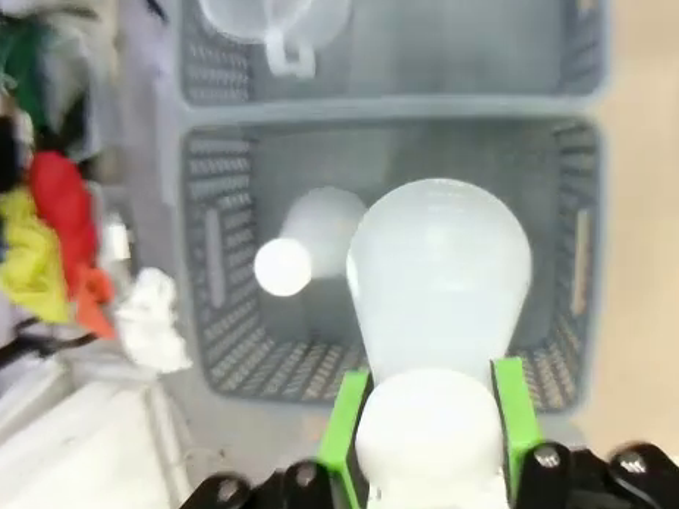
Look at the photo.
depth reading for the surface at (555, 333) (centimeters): 45
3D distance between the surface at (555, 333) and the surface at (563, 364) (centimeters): 5
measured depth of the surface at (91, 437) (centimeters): 140
